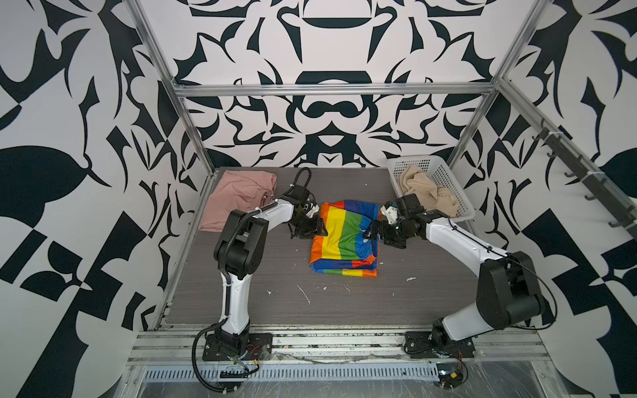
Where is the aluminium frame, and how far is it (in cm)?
(378, 347), 76.5 cm
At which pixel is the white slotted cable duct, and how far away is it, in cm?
(379, 372), 71.8 cm
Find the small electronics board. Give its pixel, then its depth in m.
(450, 376), 0.717 m
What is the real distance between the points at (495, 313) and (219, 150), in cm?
117.5
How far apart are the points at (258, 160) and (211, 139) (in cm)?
23.4
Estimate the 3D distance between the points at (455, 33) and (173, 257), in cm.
128.3
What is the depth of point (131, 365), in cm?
73.1
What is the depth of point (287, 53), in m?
0.87
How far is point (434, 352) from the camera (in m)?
0.73
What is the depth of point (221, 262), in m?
0.56
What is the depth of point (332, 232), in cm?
96.2
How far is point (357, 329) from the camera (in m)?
0.81
